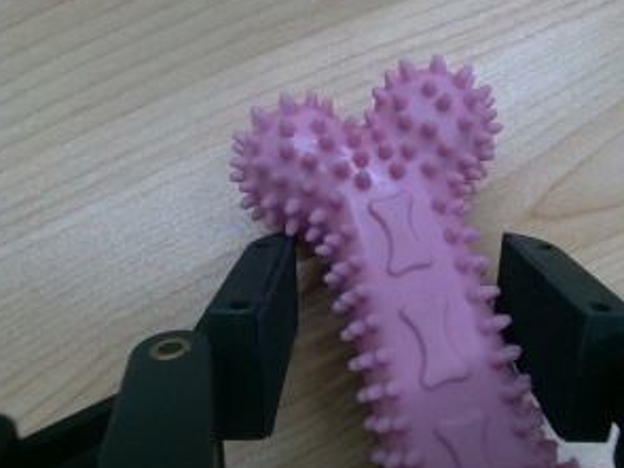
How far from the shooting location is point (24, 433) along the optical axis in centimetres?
11.0

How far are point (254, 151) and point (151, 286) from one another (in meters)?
0.053

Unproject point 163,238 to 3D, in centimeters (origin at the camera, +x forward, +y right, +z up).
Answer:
(11.9, -3.7, -0.1)

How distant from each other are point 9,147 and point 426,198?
11.5 cm

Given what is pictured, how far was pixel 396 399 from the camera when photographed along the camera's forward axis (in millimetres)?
65

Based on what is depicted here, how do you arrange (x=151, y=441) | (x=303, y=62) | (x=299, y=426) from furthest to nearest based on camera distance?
(x=303, y=62)
(x=299, y=426)
(x=151, y=441)

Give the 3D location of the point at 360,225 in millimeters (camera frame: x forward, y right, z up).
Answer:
(74, 8, 1)

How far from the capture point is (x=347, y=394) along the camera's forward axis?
0.344 feet

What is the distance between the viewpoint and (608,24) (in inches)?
4.87

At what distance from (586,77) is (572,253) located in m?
0.050

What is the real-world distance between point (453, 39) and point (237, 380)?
0.108 metres

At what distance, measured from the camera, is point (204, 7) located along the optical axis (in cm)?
13.7

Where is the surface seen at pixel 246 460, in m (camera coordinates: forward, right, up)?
(0.103, -0.014, -0.051)

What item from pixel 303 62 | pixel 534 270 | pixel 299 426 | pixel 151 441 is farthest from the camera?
pixel 303 62

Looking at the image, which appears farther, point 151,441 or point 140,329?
point 140,329

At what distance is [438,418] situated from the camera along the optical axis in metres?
0.063

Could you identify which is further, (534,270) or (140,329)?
(140,329)

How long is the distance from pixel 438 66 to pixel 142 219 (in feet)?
0.267

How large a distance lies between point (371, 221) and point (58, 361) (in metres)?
0.086

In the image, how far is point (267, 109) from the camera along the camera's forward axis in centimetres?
12.6

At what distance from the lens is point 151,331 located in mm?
113

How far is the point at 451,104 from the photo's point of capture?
7.8 centimetres
